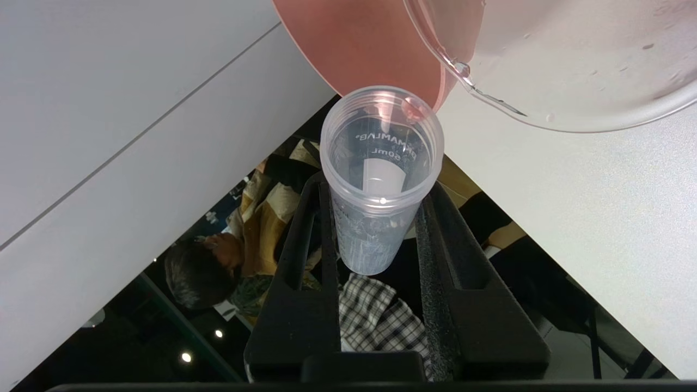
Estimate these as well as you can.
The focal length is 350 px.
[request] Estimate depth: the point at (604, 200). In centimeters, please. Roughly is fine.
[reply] 25cm or so.
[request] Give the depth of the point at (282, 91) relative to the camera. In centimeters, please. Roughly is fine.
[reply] 54cm from the camera.
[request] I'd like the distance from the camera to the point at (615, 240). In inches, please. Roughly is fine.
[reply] The camera is 11in from the point at (615, 240).
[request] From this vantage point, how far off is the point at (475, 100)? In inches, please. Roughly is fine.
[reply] The depth is 11in.
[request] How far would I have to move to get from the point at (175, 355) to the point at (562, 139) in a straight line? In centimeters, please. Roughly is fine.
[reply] About 389cm apart.
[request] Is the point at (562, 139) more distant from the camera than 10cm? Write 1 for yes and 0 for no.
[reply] 1
